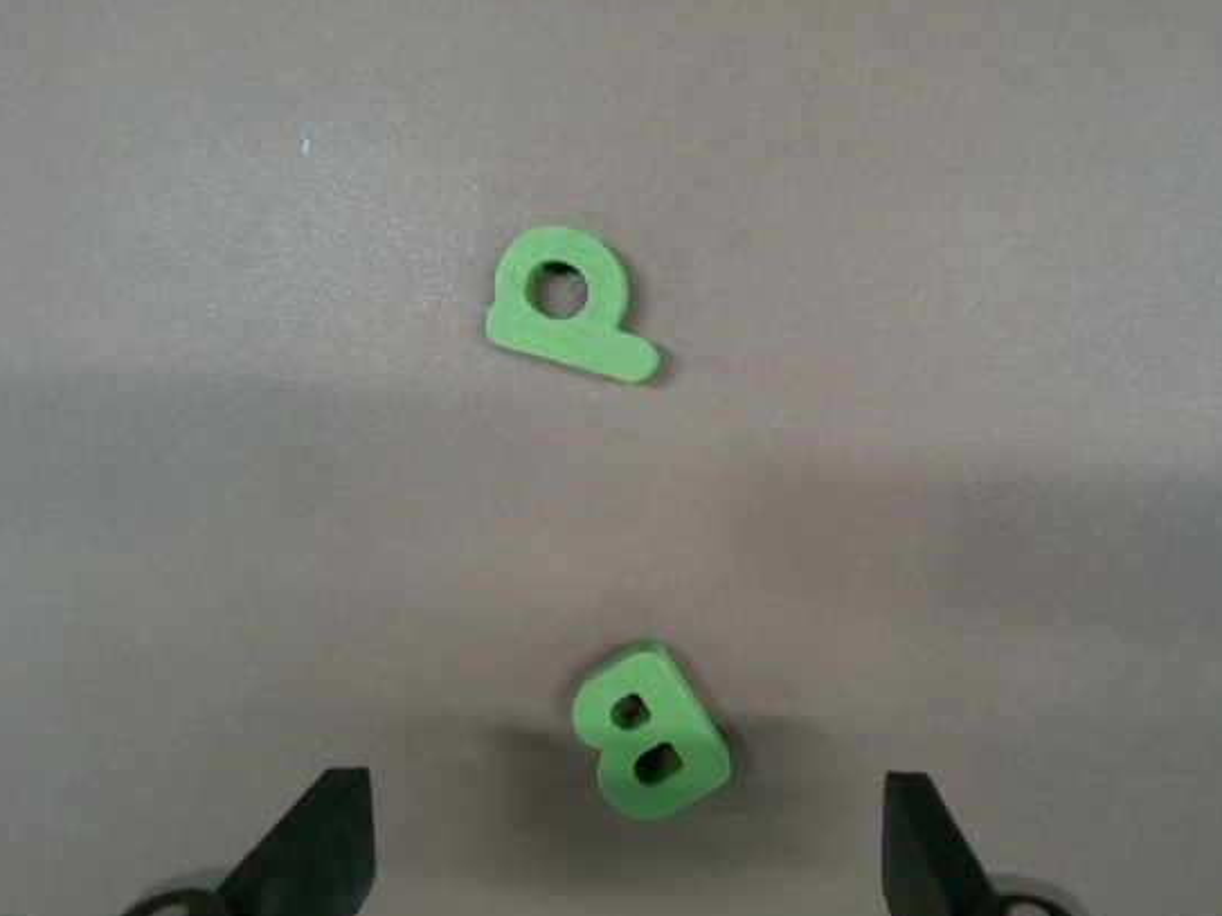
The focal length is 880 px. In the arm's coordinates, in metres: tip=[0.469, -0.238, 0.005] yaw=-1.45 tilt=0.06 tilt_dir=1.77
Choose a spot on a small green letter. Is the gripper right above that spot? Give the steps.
Small green letter: at (662, 750)
Where the gripper would land: (631, 805)
Error right in the image ≈ 0.006 m
Error up in the image ≈ 0.008 m
Image right, in the arm's axes = (cos(yaw), sin(yaw)) = (cos(-1.45), sin(-1.45)) = (0.121, -0.993)
Image up, in the arm's axes = (-sin(yaw), cos(yaw)) = (0.993, 0.121)
Move = error right * image right + error up * image up = 0.006 * (0.121, -0.993) + 0.008 * (0.993, 0.121) = (0.009, -0.005) m
New position = tip + move = (0.469, -0.238) + (0.009, -0.005) = (0.478, -0.243) m
Length of the move = sqrt(0.009^2 + (-0.005)^2) = 0.010 m
Lined up (within 0.02 m)? 0.010 < 0.02, so yes
